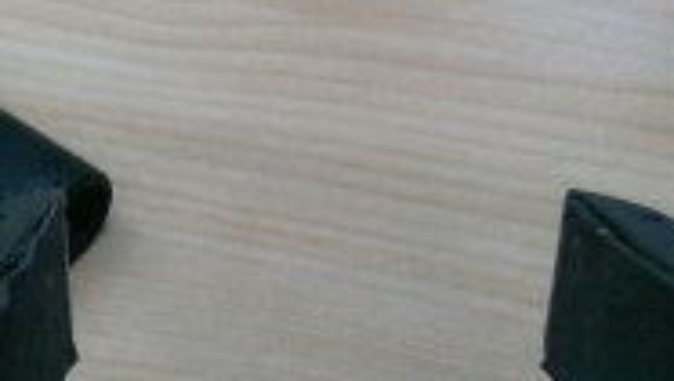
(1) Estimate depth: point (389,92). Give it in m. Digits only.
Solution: 0.195
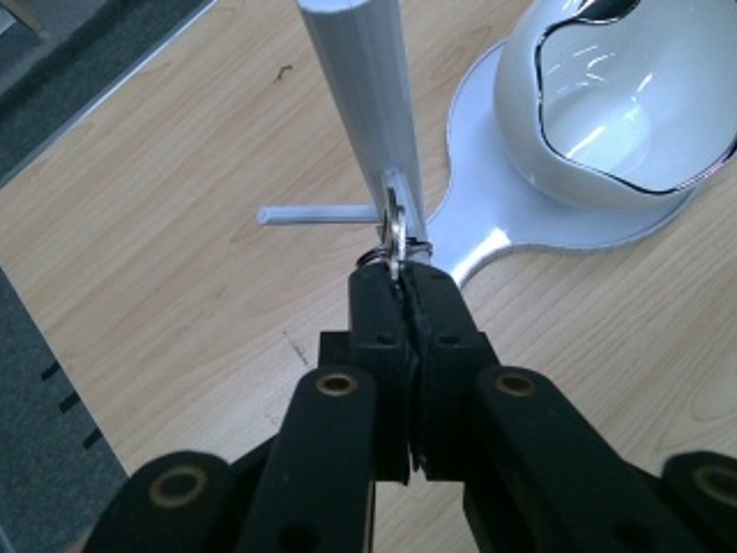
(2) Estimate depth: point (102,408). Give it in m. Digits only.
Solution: 0.356
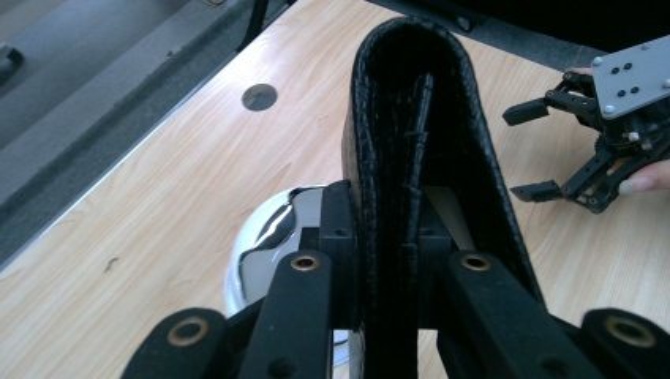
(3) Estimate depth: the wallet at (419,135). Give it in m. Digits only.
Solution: 0.085
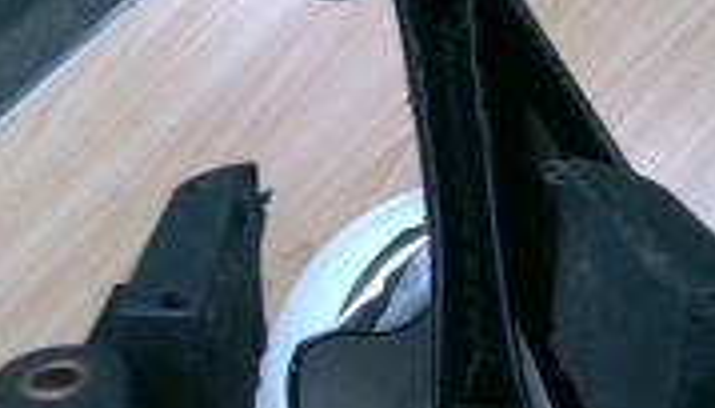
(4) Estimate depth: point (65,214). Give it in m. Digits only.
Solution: 0.421
